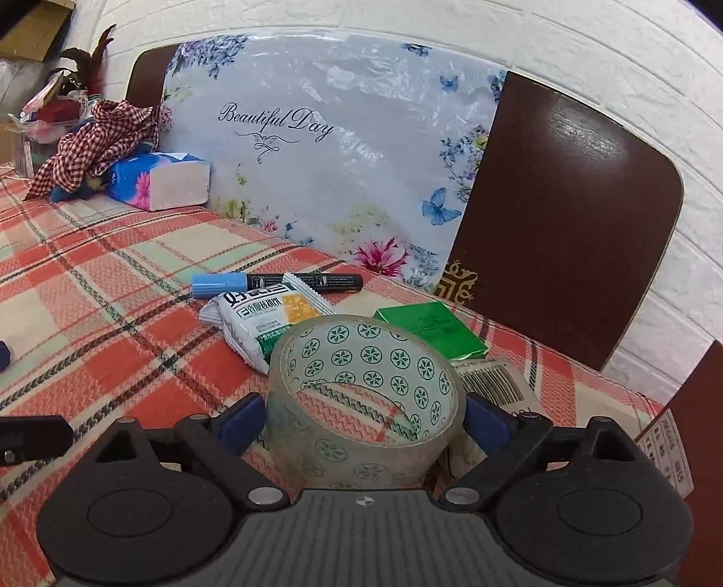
Tell me how far into the scene pixel [275, 270] sits, measured from the camera. Report lengths in centimetres. Roughly is fine.
=> 28 cm
What's the depth to pixel [560, 484] (centimetres)? Roughly is fine.
=> 5 cm
How much is the distance from pixel [560, 484] to pixel [169, 169] (centimetres)? Roughly is fine.
=> 44 cm
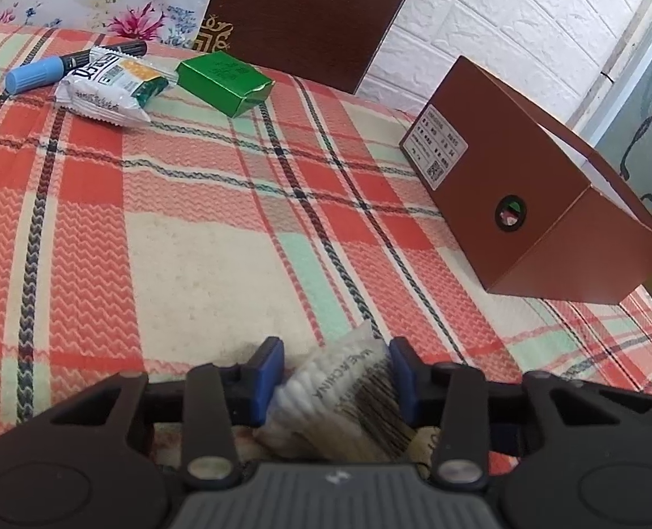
Tell me how far into the scene pixel [502, 99] sits, measured from the camera. Report lengths in centimetres. Roughly is fine.
=> 28 cm
What's the depth to pixel [263, 388] (centimetres)? Roughly is fine.
=> 11 cm
How much is the distance from pixel [27, 110] to pixel [502, 99] (centimetres)? Roughly is fine.
=> 32 cm
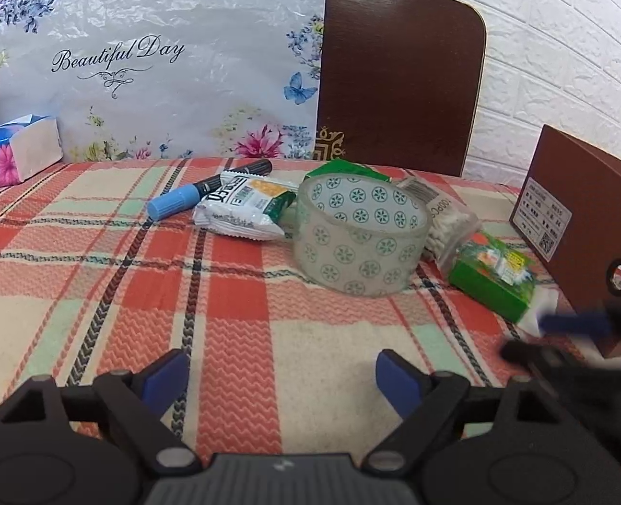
Tell me how far into the scene pixel [570, 252] sits, measured from the camera. Report lengths in centimetres. Roughly is fine.
=> 23 cm
What's the depth to pixel [293, 463] (centimetres)? Roughly is fine.
=> 6 cm
How much is the distance from pixel [83, 347] to pixel [293, 463] (centimetres)? Roughly is fine.
=> 13 cm
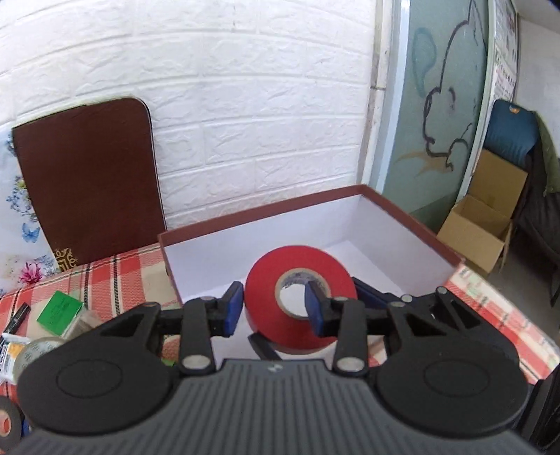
Tell me how far into the scene pixel [133, 148] sits, measured from the camera. Report lengths in centimetres. Roughly is fine.
=> 32 cm
What's the depth to pixel [218, 204] (centimetres)? Roughly is fine.
=> 47 cm
How much is the distance from pixel [473, 201] to pixel [185, 186] (centimetres)? Roughly is fine.
=> 143 cm
